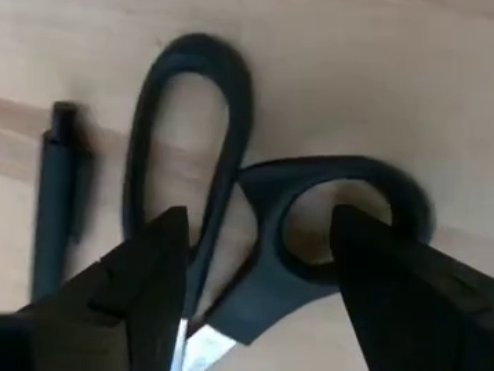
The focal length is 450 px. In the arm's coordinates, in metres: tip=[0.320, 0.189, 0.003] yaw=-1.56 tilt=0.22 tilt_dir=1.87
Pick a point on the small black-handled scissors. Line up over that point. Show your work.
Small black-handled scissors: at (276, 283)
Spot straight below the gripper: (258, 220)
Offset right in the image ≈ 0.005 m
Offset up in the image ≈ -0.016 m
Image right, in the arm's axes = (cos(yaw), sin(yaw)) = (cos(-1.56), sin(-1.56)) = (0.011, -1.000)
Image up, in the arm's axes = (-sin(yaw), cos(yaw)) = (1.000, 0.011)
Move = offset right × image right + offset up × image up = 0.005 × (0.011, -1.000) + (-0.016) × (1.000, 0.011) = (-0.016, -0.005) m
New position = tip + move = (0.320, 0.189) + (-0.016, -0.005) = (0.304, 0.184) m
Distance to move = √((-0.016)² + (-0.005)²) = 0.017 m
Lined up before the move (within 0.02 m)? 0.017 < 0.02, so yes
